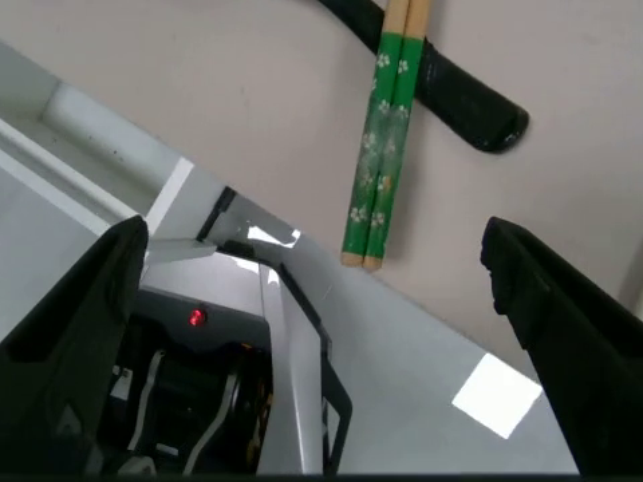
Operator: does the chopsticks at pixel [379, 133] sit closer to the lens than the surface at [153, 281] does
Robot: Yes
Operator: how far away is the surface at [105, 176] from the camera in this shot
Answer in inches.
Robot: Approximately 21.5 inches.
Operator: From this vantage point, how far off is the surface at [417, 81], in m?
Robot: Approximately 0.156 meters.
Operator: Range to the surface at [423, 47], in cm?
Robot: I'd estimate 15.2 centimeters.
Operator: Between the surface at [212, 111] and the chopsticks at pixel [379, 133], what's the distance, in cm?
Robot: 7.4 centimeters
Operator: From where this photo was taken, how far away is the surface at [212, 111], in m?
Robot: It's roughly 0.174 meters from the lens.
